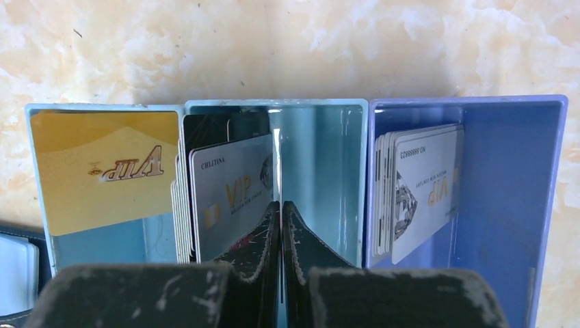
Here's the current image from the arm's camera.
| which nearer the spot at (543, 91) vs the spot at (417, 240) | The spot at (417, 240) |
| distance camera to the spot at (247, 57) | 18.6 centimeters |
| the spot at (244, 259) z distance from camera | 7.7 centimeters |
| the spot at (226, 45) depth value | 18.5 centimeters |
